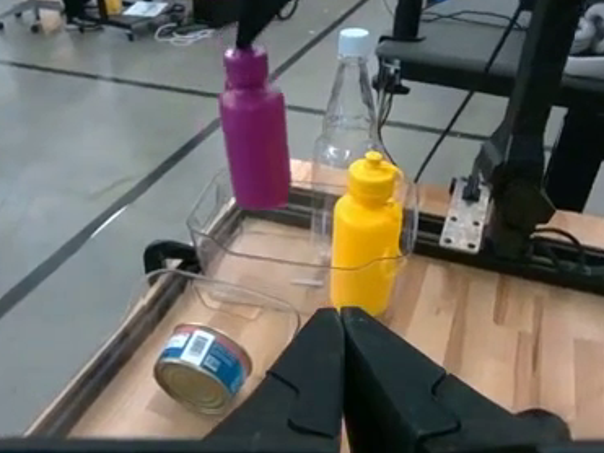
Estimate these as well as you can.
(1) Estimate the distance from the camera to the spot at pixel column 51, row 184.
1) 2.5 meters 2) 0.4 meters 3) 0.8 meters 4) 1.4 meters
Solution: 1) 2.5 meters
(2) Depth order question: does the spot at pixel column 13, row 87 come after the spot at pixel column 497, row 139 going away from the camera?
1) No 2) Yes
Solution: 2) Yes
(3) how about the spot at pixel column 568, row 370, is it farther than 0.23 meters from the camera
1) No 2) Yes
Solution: 2) Yes
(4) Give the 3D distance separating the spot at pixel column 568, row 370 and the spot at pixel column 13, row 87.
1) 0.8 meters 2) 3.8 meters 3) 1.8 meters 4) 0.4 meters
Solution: 2) 3.8 meters
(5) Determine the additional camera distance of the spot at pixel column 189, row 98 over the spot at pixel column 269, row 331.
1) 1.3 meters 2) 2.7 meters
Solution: 2) 2.7 meters
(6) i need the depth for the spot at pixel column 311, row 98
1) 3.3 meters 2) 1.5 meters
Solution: 1) 3.3 meters
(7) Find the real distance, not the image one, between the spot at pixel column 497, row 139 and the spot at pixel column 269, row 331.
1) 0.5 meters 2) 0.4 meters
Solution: 2) 0.4 meters
